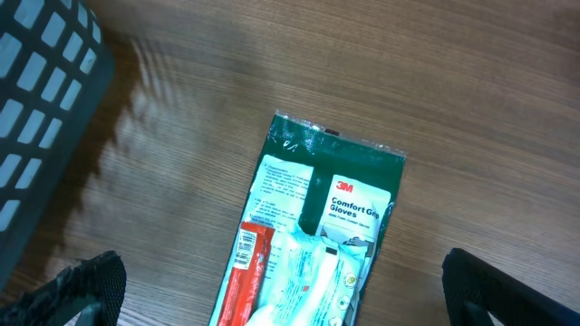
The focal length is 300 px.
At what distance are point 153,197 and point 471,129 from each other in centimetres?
33.7

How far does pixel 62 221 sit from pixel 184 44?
0.709 ft

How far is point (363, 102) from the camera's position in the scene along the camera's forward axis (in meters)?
0.313

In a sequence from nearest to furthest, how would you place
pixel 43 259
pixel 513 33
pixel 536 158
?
pixel 43 259
pixel 536 158
pixel 513 33

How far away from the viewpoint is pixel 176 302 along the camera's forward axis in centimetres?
27.4

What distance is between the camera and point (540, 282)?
0.288 metres

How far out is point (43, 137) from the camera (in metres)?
0.236

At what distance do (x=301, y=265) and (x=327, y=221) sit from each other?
5.0cm

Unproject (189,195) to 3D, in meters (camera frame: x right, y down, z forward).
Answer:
(-0.100, 0.031, 0.291)

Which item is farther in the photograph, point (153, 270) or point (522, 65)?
point (522, 65)

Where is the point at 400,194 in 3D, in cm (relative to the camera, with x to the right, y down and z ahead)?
(11.1, 3.1, 29.8)

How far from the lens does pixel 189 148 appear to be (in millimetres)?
299

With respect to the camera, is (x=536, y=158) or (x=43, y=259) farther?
(x=536, y=158)

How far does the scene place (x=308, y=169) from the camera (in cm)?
28.8

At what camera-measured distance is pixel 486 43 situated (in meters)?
0.331

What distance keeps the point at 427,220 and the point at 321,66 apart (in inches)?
7.66

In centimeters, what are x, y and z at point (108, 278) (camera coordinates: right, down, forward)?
(-5.4, 3.4, 8.6)

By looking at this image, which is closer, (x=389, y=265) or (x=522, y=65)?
(x=389, y=265)

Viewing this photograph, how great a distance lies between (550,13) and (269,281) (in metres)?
0.432

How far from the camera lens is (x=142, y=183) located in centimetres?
29.1

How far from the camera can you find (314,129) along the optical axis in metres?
0.304

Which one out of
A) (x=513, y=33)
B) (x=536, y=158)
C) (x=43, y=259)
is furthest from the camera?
(x=513, y=33)

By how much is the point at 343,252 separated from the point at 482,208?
0.157 m
